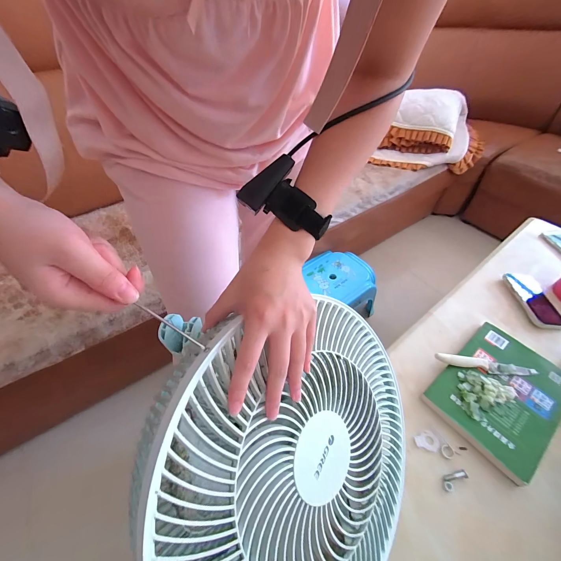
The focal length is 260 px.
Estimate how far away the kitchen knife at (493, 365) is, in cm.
48.1
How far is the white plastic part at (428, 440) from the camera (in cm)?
42.7
